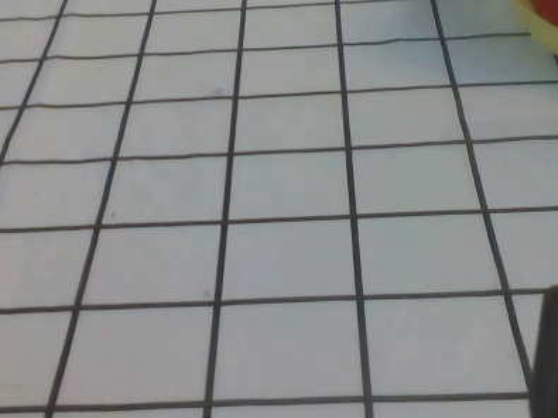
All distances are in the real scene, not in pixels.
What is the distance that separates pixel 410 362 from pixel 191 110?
0.158 meters

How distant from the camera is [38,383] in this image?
27.1 cm

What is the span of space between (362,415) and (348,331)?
0.031 m

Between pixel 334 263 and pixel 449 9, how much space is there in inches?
7.00

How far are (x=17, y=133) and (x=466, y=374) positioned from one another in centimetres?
21.5

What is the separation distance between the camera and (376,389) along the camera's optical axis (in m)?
0.261

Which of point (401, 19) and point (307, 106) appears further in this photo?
point (401, 19)

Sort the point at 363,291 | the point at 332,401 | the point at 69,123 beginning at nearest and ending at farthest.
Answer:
the point at 332,401 → the point at 363,291 → the point at 69,123

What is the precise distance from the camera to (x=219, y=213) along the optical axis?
32.1 centimetres

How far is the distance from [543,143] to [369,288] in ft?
0.339

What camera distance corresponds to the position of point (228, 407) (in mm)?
260

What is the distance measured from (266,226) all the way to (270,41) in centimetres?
12.6

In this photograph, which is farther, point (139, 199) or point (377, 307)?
point (139, 199)

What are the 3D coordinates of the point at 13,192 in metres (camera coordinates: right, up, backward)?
(-0.105, 0.007, -0.337)

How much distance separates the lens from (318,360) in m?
0.270

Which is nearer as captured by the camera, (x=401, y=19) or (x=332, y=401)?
(x=332, y=401)

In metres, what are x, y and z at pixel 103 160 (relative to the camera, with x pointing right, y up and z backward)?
(-0.072, 0.020, -0.349)

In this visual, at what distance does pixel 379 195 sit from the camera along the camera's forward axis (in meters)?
0.322

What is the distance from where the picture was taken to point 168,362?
273 mm

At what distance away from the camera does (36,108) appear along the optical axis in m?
0.377

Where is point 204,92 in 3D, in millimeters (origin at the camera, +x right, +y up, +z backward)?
(-33, 52, -378)

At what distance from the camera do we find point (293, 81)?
0.380 m

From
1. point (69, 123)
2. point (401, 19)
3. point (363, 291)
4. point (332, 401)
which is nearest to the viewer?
point (332, 401)
